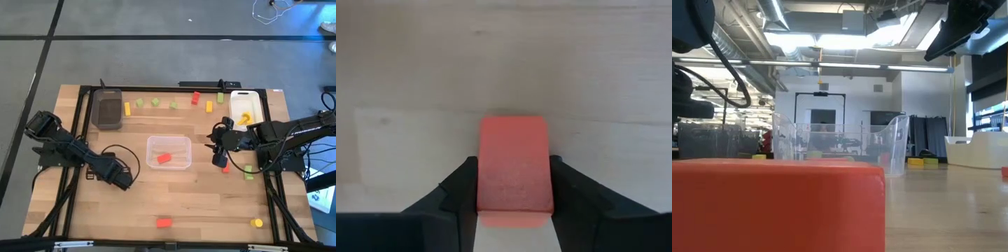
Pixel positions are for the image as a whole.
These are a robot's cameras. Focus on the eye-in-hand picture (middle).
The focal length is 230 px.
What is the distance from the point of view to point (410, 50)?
0.10 m

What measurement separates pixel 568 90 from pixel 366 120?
102 millimetres

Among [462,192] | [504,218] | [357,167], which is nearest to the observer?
[462,192]

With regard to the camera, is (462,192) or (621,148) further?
(621,148)

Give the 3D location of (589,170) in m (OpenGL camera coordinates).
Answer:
(0.039, -0.020, -0.105)

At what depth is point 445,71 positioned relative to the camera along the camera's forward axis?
104 millimetres

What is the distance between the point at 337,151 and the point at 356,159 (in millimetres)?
12

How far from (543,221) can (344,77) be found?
0.12 m

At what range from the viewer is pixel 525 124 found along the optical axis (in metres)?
0.10

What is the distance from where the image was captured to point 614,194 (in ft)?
0.22

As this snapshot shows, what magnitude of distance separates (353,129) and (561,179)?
109 millimetres

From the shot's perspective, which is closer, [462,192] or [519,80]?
[462,192]

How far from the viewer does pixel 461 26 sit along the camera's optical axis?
9.9 cm

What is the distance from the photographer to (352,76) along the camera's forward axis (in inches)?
4.34

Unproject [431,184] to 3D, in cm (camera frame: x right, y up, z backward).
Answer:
(-3.9, -3.1, -11.8)

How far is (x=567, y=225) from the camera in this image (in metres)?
0.07

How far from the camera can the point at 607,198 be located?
2.67 inches

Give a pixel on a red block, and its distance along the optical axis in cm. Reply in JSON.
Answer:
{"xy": [515, 158], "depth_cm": 9.1}
